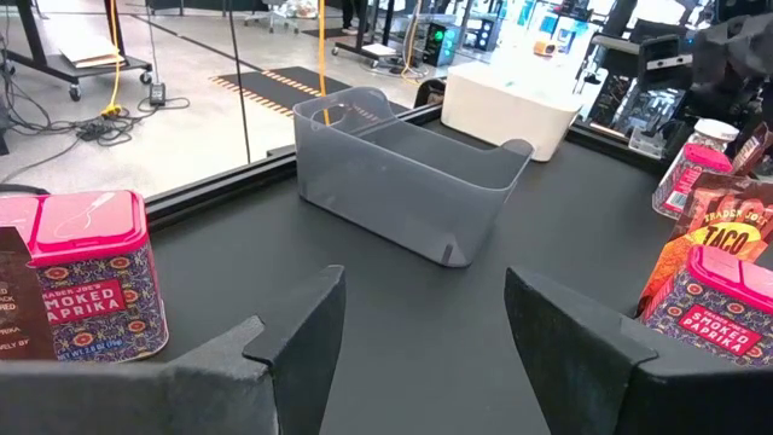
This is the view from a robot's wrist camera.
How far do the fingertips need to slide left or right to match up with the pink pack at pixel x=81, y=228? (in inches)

left: 5.7 in

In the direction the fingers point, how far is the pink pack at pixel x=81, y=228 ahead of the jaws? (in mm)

61 mm

